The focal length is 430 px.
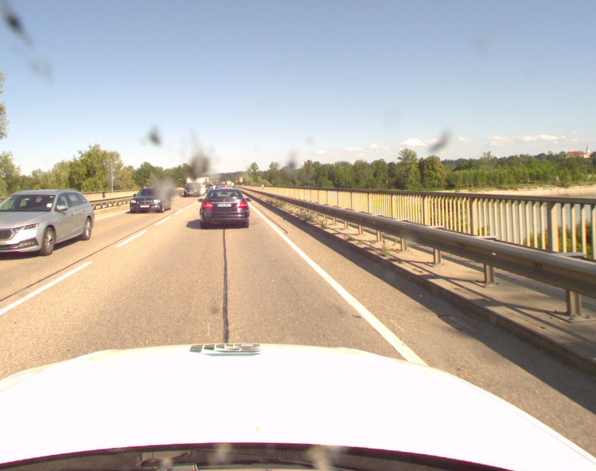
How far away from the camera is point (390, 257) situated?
329 inches

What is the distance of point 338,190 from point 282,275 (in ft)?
34.5

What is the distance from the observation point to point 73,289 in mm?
6236

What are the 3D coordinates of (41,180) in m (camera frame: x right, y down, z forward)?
(-26.38, -5.38, 40.07)

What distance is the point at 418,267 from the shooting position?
7.44 meters

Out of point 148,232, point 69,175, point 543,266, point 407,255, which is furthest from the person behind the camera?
point 69,175

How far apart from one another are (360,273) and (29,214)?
7353mm

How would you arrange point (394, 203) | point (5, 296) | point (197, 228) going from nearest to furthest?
1. point (5, 296)
2. point (394, 203)
3. point (197, 228)

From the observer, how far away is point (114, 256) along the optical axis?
365 inches

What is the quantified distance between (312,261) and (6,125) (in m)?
31.6

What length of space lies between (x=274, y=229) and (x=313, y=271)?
23.9 ft

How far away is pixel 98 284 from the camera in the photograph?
6514 mm

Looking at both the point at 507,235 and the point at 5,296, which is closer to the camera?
the point at 5,296

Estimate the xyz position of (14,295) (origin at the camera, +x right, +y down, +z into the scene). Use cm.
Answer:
(-417, 91, 585)

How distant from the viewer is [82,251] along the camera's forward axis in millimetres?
9850

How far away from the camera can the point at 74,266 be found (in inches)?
322

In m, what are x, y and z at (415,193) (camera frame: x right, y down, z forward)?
(2.63, -1.01, 10.60)

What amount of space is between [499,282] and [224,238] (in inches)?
317

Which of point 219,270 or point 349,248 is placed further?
point 349,248

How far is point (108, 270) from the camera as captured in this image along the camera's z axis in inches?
303

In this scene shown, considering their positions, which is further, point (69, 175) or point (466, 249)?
point (69, 175)

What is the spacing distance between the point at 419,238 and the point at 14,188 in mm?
35925

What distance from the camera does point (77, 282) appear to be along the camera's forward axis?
6705 millimetres
